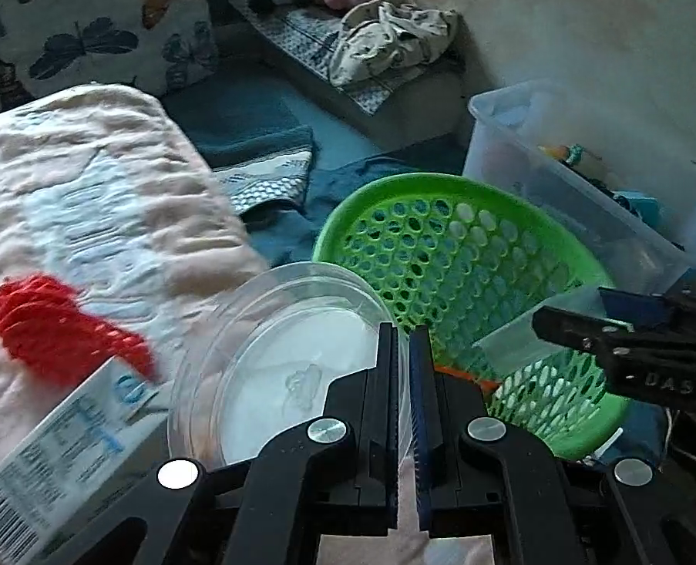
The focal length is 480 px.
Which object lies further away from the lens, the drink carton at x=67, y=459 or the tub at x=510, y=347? tub
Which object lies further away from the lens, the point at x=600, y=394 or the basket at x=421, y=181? basket at x=421, y=181
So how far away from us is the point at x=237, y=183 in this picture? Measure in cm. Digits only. 83.0
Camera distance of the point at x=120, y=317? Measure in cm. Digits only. 27.8
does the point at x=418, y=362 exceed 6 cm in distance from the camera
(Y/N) Y
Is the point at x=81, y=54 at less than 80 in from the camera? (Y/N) Y
